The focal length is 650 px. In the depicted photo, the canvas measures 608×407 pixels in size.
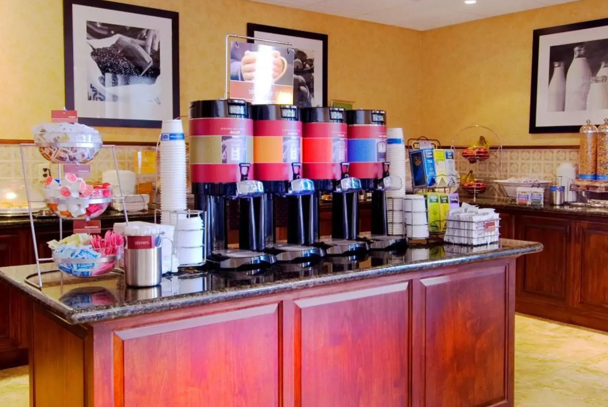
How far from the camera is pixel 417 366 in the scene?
2.62 meters

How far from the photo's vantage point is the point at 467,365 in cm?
282

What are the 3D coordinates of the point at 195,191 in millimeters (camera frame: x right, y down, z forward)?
(-414, -48, 2443)

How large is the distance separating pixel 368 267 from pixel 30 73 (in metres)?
3.33

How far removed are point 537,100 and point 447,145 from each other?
1153 mm

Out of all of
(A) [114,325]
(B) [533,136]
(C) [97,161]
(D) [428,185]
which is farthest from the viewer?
(B) [533,136]

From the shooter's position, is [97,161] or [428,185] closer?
[428,185]

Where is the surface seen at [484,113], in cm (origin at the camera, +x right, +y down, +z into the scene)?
(181, -91, 649)

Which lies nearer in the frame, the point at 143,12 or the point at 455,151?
the point at 143,12

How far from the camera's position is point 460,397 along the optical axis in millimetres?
2803

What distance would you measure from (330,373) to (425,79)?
209 inches

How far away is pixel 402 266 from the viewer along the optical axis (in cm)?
243

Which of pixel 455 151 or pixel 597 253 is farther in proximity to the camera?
pixel 455 151

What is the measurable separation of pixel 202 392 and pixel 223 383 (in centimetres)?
7

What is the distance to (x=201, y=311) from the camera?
6.52 ft

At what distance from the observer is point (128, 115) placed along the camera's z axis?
4981 mm

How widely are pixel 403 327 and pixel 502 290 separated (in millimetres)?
651

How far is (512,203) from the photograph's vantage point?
5562 millimetres

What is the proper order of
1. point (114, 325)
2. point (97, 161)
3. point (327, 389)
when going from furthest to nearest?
point (97, 161)
point (327, 389)
point (114, 325)

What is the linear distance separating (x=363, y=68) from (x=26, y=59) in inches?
130

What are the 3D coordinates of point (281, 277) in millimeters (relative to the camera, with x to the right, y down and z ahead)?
(-75, 247, 2158)

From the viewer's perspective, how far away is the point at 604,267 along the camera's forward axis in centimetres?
486

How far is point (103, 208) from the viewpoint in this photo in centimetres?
194
